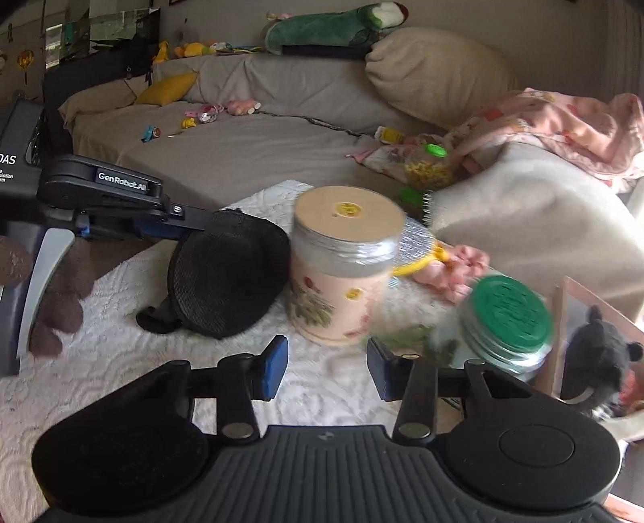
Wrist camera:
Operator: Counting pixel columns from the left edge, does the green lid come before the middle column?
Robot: no
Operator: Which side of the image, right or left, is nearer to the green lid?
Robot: right
